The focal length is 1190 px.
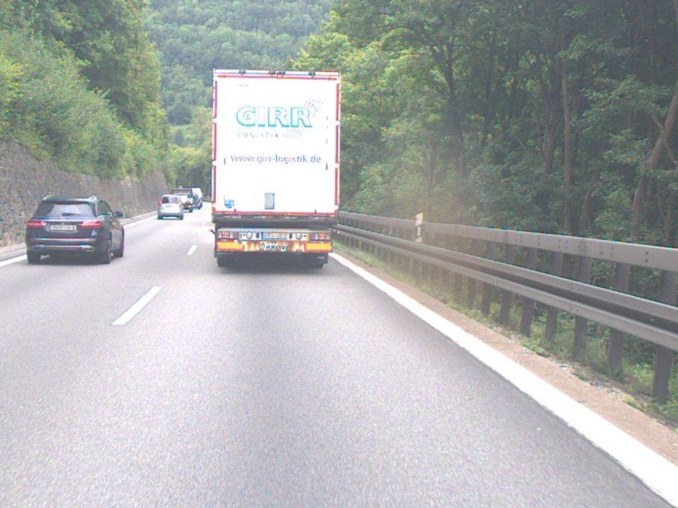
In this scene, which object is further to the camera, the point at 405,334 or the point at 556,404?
the point at 405,334

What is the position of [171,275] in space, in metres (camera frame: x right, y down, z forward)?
(-3.25, 0.40, 22.91)

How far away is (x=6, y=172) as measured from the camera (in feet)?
113

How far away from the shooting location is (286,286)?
20.4 metres

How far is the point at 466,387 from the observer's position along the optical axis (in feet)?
32.3

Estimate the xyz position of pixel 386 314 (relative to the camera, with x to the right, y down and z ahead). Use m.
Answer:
(0.62, 0.76, 15.76)

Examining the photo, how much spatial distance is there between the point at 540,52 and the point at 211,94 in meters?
14.8

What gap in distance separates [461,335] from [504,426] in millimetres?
5325

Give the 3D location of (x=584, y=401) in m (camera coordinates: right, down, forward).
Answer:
(1.87, 1.07, 9.18)

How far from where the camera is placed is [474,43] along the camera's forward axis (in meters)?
43.2

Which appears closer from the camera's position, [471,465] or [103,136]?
[471,465]

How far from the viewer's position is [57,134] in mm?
47098

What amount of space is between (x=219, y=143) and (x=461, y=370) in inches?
512

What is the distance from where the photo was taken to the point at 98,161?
63.5 meters

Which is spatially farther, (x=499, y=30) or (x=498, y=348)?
(x=499, y=30)

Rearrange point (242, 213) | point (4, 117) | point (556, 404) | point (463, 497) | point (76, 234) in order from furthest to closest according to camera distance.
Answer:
1. point (4, 117)
2. point (76, 234)
3. point (242, 213)
4. point (556, 404)
5. point (463, 497)

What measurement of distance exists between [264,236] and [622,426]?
50.7 ft

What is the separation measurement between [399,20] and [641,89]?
61.3 feet

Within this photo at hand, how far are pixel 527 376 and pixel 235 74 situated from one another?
1366cm

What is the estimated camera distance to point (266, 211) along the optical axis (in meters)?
23.0

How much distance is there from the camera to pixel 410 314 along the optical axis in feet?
51.6

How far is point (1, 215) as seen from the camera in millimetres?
32391

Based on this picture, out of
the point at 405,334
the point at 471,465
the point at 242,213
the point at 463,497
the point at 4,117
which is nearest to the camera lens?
the point at 463,497
